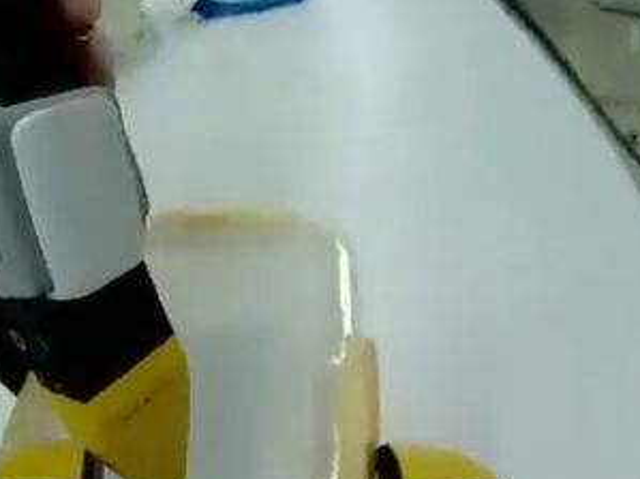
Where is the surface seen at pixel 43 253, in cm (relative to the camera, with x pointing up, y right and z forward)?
(-0.2, -4.4, 6.3)

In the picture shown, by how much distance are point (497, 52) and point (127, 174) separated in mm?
468

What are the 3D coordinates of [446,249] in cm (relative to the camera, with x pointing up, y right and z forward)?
(-0.5, 7.3, 25.6)

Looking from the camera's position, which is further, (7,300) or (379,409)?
(379,409)

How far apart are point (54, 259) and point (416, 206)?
0.797 feet

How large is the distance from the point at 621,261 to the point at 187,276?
0.872 feet

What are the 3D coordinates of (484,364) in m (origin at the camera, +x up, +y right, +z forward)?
(-0.059, 0.081, 0.204)

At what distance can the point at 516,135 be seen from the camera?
327 millimetres

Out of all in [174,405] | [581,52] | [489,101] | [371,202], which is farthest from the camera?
[581,52]

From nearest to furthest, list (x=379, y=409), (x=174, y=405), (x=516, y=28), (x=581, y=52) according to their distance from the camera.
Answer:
1. (x=174, y=405)
2. (x=379, y=409)
3. (x=516, y=28)
4. (x=581, y=52)

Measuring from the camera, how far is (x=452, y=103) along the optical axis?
0.364m

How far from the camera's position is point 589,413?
178 millimetres

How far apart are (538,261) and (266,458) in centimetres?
18.1

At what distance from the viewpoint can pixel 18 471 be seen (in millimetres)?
73

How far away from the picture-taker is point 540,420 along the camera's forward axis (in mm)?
181

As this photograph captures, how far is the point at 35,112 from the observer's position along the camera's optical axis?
0.184ft

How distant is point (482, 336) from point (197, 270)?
0.163 metres

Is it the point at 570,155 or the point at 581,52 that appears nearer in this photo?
the point at 570,155

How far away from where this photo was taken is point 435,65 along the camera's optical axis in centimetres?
41.5

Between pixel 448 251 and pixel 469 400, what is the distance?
0.091 metres

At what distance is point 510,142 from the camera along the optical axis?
32.1 centimetres

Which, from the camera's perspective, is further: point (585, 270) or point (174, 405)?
point (585, 270)

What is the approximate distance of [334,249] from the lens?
10.37 inches
